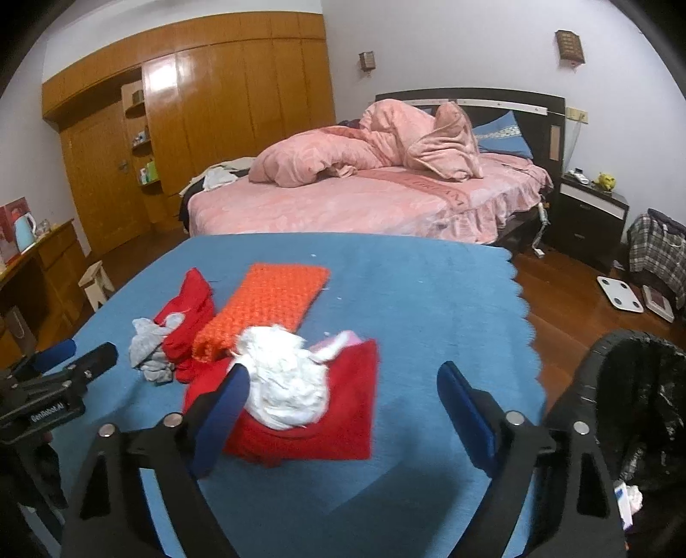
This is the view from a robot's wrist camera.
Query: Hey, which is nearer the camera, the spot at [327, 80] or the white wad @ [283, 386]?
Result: The white wad @ [283, 386]
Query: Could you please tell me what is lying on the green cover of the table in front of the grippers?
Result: The table cover is actually blue, and a pile of red, orange, white and grey cloths is lying on it.
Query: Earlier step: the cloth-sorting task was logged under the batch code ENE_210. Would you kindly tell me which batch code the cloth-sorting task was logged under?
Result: The batch code was ENE_210.
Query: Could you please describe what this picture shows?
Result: A robot's grippers reach over a blue-covered table holding a pile of crumpled and folded cloths, in a bedroom with a bed, wooden cabinets and a black-lined bin.
